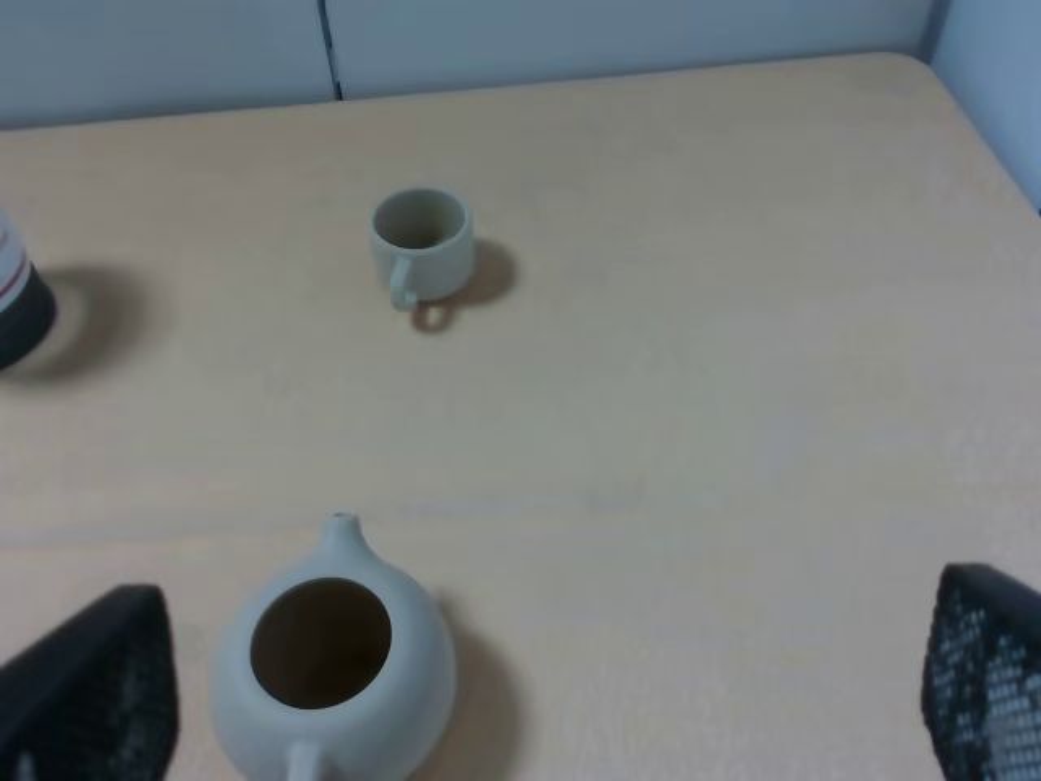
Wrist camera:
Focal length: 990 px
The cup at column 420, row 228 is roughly 0.05 m across.
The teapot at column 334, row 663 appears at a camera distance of 0.39 m.
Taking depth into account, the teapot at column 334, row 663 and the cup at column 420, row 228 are 0.26 m apart.
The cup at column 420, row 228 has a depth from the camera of 0.55 m.
